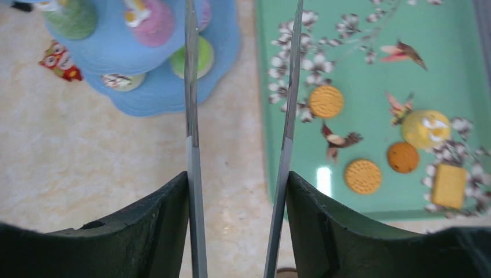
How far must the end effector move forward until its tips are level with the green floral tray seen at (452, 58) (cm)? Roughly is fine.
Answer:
24 centimeters
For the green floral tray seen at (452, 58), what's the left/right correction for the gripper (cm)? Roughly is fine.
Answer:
31 centimeters right
